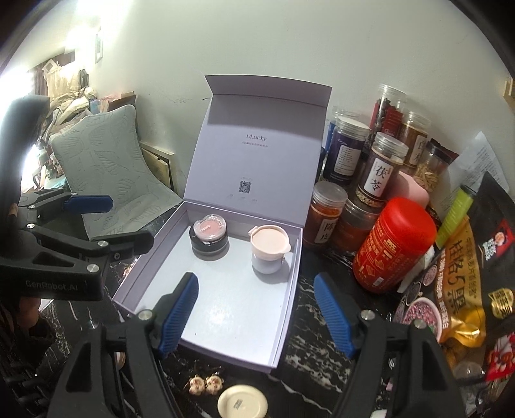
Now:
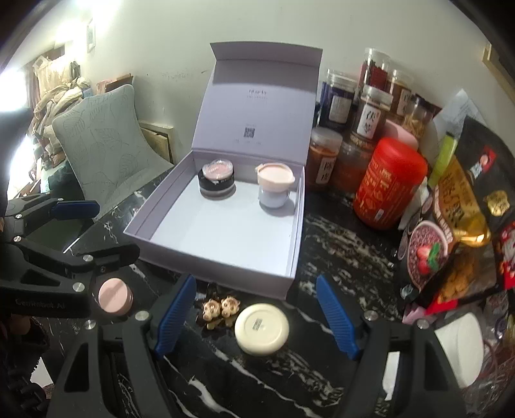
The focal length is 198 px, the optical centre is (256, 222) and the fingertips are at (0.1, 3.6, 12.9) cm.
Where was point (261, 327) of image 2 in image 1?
[241, 406]
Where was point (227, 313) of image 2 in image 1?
[211, 390]
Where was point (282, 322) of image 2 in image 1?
[261, 403]
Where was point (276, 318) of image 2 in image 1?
[255, 399]
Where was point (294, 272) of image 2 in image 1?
[280, 352]
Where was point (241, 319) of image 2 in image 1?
[223, 398]
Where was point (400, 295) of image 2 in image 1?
[388, 365]
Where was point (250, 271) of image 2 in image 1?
[234, 358]
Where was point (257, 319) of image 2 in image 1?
[238, 399]
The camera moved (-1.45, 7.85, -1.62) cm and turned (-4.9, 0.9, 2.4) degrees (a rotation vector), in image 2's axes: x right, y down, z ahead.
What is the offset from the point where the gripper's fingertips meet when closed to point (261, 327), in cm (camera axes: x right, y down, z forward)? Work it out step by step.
Match in image 1: (241, 406)
Lens distortion: too large to triangulate
Estimated depth: about 16.8 cm
Right of the camera: about 0.5 cm
Down from the camera: about 9.9 cm
Offset = (right, down, depth) - fingertips = (0.5, 9.9, 16.8) - (0.1, 3.6, 12.9) = (0.4, 6.3, 3.9) cm
Would the fingertips close on that exact spot? no
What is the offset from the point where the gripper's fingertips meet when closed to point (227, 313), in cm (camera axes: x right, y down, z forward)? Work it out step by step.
Match in image 1: (211, 390)
Lens distortion: too large to triangulate
Estimated depth: about 18.4 cm
Right of the camera: about -2.9 cm
Down from the camera: about 9.2 cm
Offset = (right, down, depth) - fingertips = (-2.9, 9.2, 18.4) - (0.1, 3.6, 12.9) = (-3.0, 5.6, 5.5) cm
Would the fingertips close on that exact spot? no
